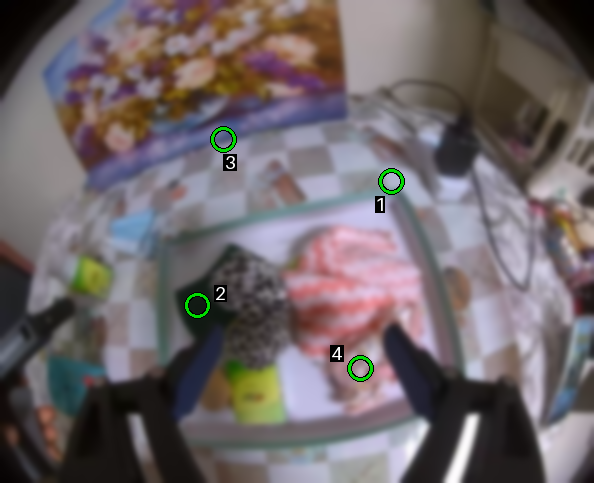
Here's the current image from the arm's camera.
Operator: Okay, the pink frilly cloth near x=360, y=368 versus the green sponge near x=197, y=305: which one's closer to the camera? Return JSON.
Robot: {"answer": "pink frilly cloth"}
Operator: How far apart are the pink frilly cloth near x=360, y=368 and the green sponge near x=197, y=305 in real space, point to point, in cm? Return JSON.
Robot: {"answer_cm": 16.1}
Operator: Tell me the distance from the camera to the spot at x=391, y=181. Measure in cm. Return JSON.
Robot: {"answer_cm": 27.8}
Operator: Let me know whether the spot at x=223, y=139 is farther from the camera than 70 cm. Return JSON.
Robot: {"answer": false}
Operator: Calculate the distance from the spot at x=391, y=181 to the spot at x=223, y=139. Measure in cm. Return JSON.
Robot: {"answer_cm": 30.1}
